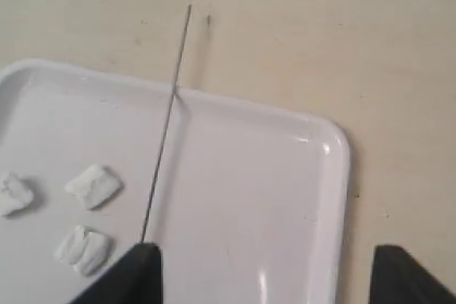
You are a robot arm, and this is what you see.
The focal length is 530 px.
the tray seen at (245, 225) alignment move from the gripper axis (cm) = left 1.5 / down 11.5
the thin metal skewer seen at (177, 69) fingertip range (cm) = 32.3
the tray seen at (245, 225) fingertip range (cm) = 25.9
